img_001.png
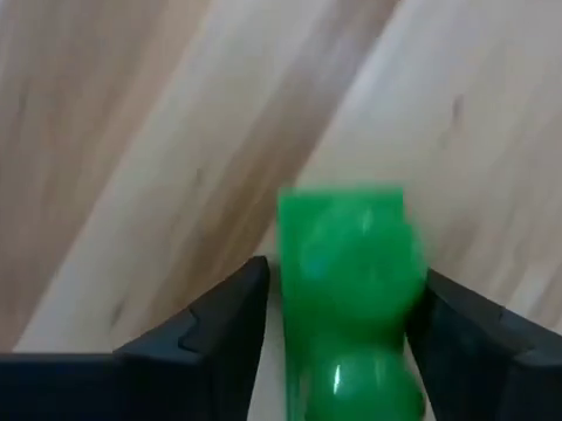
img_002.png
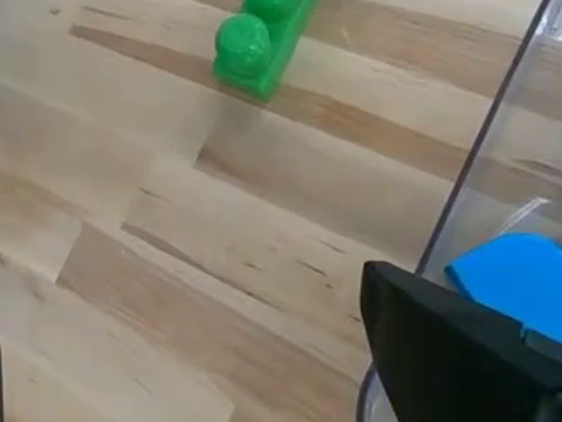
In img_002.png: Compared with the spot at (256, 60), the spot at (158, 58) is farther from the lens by 1.7 in.
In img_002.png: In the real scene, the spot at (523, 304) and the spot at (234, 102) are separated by 6.4 in, point to point.
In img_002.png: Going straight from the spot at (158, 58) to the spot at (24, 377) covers 7.6 in.
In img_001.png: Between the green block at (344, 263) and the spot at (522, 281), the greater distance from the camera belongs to the spot at (522, 281).
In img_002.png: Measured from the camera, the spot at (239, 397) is 10.6 in away.
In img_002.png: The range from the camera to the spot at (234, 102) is 11.5 in.
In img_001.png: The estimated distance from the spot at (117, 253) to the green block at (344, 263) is 2.5 in.
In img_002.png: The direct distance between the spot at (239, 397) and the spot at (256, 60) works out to 6.4 in.
